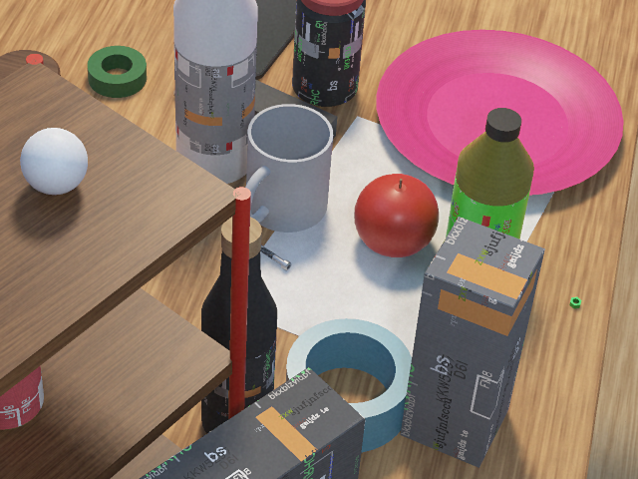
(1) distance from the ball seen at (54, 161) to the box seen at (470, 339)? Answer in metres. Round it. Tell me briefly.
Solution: About 0.4 m apart.
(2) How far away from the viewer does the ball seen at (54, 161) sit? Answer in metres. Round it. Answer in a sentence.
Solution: It's about 1.0 m away.
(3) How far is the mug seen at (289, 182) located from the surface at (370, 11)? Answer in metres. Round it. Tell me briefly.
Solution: ~0.4 m
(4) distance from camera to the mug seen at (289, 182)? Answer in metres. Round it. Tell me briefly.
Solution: 1.4 m, roughly.
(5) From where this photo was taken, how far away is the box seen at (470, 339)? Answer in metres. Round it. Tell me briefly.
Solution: Somewhere near 1.2 m.
